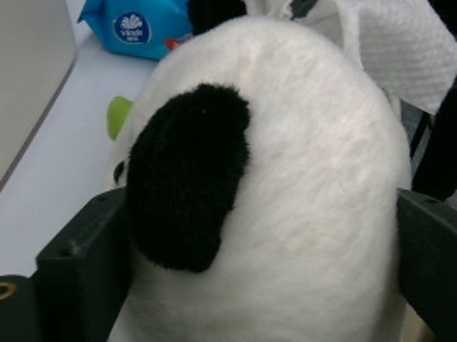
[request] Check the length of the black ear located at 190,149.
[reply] Maybe 4.1 cm.
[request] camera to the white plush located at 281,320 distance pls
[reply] Roughly 7.9 cm from the viewpoint.
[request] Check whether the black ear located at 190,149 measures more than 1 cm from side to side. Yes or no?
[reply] Yes.
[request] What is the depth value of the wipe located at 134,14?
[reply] About 31.5 cm.
